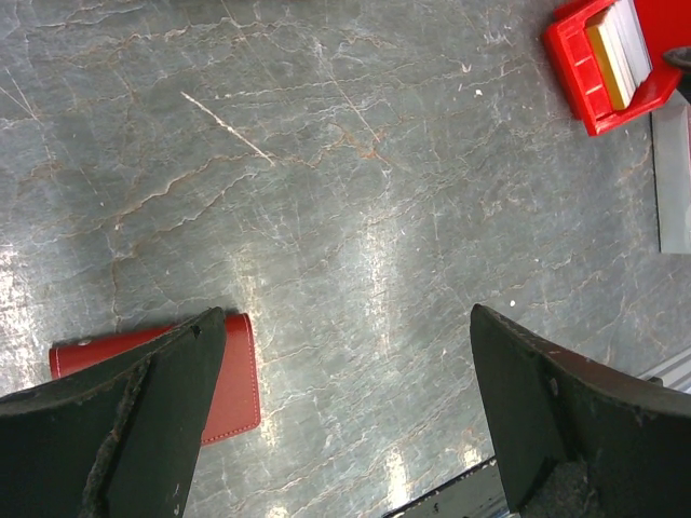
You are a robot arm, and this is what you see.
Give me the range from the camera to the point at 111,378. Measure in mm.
~83 millimetres

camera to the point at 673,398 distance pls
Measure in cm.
~6.9 centimetres

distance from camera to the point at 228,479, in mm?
~278 millimetres

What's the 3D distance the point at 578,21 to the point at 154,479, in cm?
~46.9 centimetres

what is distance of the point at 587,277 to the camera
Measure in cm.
~49.3 centimetres

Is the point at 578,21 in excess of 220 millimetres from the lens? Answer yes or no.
yes

